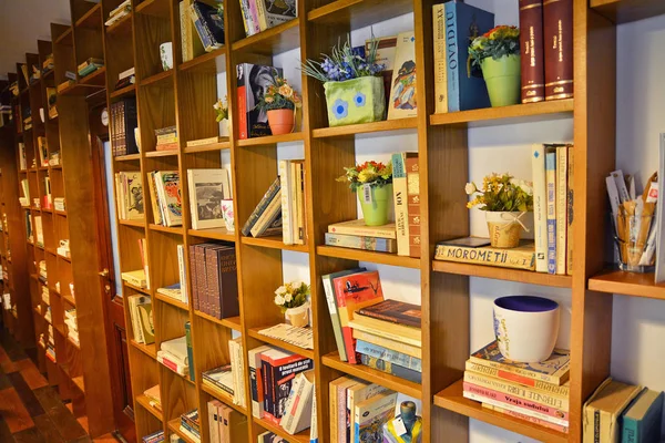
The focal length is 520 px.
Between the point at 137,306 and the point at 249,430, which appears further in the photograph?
the point at 137,306

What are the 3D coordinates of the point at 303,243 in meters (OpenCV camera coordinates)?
(-0.09, 0.07, 1.66)

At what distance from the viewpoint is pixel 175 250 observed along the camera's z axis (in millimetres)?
2596

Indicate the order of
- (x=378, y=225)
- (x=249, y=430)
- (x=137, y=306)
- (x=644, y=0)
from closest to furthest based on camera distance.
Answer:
1. (x=644, y=0)
2. (x=378, y=225)
3. (x=249, y=430)
4. (x=137, y=306)

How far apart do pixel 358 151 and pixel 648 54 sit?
0.86 m

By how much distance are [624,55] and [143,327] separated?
2.53m

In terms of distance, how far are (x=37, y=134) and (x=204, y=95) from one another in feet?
9.23

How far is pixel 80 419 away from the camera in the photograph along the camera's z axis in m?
3.86

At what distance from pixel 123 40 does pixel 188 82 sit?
777 millimetres

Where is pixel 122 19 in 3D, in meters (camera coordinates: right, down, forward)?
(-0.98, -0.94, 2.40)

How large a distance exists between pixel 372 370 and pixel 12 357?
514 centimetres

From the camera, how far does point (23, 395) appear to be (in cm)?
430

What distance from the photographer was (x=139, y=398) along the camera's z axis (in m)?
2.85

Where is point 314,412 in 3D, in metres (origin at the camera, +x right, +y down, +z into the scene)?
(-0.06, 0.63, 1.71)

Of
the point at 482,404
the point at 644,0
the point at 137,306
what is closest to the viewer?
the point at 644,0

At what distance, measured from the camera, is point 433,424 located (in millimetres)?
1343

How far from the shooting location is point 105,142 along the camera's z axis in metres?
3.43

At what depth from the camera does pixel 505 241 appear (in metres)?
1.18

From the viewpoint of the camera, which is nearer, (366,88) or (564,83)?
(564,83)

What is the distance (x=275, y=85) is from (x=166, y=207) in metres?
0.88

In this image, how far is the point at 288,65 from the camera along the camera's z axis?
6.35 ft

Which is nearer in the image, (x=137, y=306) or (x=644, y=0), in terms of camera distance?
(x=644, y=0)

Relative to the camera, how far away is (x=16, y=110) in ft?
15.8
